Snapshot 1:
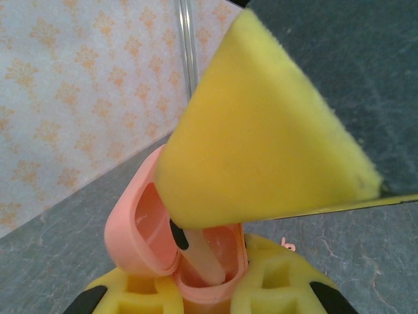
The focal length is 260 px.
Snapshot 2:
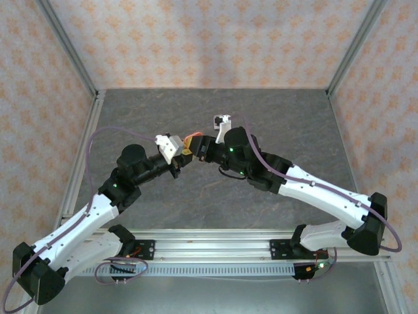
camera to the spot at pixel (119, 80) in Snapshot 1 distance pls ~68.3 centimeters.
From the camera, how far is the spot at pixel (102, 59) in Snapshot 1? ~62.8 centimeters.
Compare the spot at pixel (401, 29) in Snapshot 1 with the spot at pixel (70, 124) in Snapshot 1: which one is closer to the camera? The spot at pixel (401, 29) in Snapshot 1.
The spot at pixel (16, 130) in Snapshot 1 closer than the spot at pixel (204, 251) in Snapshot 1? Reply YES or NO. NO.
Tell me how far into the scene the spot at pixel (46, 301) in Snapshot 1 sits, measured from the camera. ~39.3 centimeters.
